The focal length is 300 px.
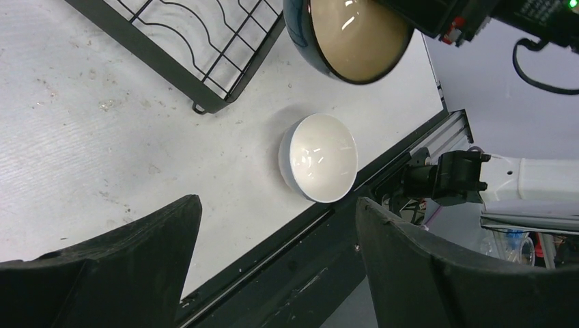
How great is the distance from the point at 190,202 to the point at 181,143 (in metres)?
0.231

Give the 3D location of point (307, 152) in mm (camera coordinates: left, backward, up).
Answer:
(-30, -446, 24)

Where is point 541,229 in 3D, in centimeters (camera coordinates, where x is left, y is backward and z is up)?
(-59.9, -68.8, -14.5)

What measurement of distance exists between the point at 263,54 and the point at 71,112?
208mm

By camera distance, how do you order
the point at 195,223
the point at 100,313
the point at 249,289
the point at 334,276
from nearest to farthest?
the point at 100,313 < the point at 195,223 < the point at 249,289 < the point at 334,276

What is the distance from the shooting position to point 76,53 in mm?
290

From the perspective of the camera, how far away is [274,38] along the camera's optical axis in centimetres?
36.0

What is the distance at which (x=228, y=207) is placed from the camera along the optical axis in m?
0.374

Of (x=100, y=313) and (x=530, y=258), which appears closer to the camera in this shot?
(x=100, y=313)

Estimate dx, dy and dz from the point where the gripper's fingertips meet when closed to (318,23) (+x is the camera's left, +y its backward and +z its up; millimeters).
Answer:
(-28, -73, 126)

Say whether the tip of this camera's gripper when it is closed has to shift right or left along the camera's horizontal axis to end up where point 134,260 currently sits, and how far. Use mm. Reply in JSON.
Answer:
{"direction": "left", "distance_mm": 40}

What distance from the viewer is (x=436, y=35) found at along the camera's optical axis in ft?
0.749

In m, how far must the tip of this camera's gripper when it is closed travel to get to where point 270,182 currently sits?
0.262

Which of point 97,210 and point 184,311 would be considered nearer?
point 97,210

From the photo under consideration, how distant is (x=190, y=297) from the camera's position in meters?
0.343

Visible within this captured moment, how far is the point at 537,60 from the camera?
0.590 meters

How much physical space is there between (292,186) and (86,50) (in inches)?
10.44

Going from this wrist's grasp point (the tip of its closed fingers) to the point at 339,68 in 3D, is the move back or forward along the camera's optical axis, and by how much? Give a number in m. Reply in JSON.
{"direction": "forward", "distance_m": 0.081}

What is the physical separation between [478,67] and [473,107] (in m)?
0.098

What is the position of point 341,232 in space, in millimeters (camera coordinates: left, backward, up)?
(-88, -483, -106)

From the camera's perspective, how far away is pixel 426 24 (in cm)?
23.1

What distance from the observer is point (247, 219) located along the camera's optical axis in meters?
0.388

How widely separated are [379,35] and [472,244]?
691mm

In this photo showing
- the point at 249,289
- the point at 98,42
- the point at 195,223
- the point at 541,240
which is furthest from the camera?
the point at 541,240

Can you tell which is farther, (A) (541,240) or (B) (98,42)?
(A) (541,240)

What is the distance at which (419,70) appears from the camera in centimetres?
64.2

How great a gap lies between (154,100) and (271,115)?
15.4 centimetres
